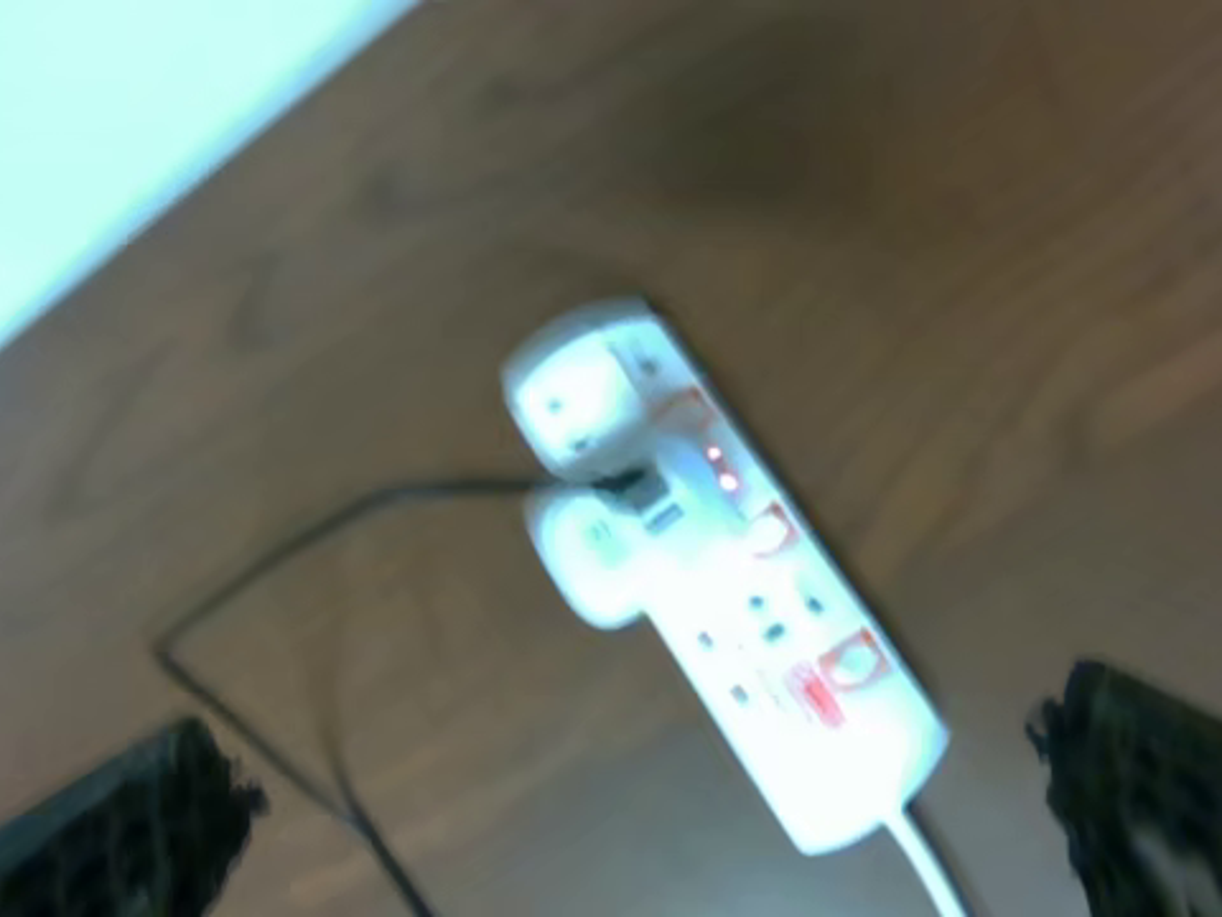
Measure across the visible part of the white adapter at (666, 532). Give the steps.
Actual size ≈ 23.0 cm
Endpoints: (531, 340), (875, 827)
Size in pixels = √((875 - 531)² + (827 - 340)²) = 596 px
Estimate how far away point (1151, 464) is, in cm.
29.1
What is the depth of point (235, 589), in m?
0.389
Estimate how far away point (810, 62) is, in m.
0.346
